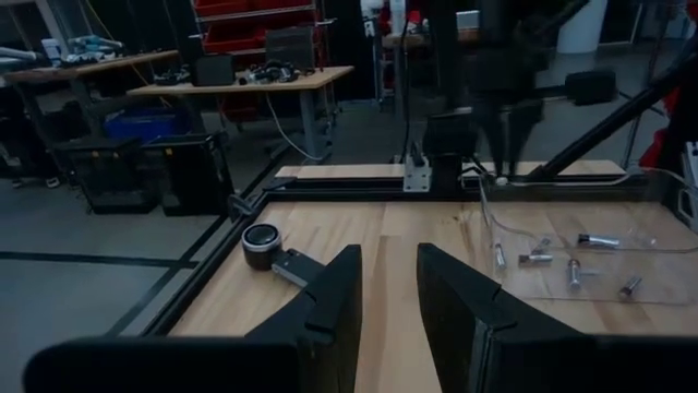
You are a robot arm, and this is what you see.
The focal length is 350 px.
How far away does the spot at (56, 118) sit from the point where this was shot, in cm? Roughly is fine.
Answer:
309 cm.
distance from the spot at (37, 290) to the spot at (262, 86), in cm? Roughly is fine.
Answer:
178 cm.
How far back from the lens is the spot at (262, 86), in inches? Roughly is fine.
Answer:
97 in.
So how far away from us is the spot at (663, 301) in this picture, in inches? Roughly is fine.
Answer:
16 in.
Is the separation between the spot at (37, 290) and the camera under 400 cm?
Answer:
Yes.
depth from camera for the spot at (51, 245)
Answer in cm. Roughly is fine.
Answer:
232 cm.
